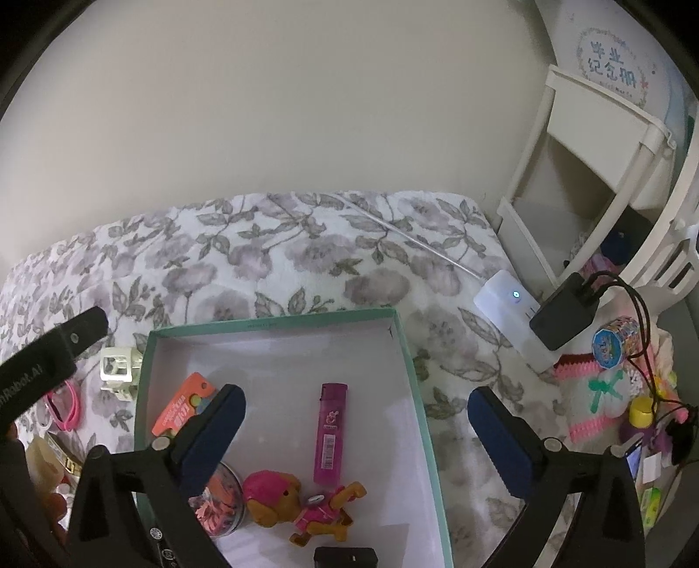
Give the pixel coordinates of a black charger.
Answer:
(563,315)
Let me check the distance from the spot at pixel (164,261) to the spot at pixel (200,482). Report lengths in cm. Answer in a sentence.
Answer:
In the real scene, the spot at pixel (164,261) and the spot at pixel (200,482) are separated by 32 centimeters, point to point.
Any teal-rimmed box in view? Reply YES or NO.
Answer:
YES
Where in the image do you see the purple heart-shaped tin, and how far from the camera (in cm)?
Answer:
I can't spot any purple heart-shaped tin.
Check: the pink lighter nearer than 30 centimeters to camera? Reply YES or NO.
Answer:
YES
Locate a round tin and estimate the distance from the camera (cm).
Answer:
(223,502), 13 centimeters
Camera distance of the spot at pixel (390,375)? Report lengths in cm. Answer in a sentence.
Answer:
The spot at pixel (390,375) lies at roughly 22 centimeters from the camera.
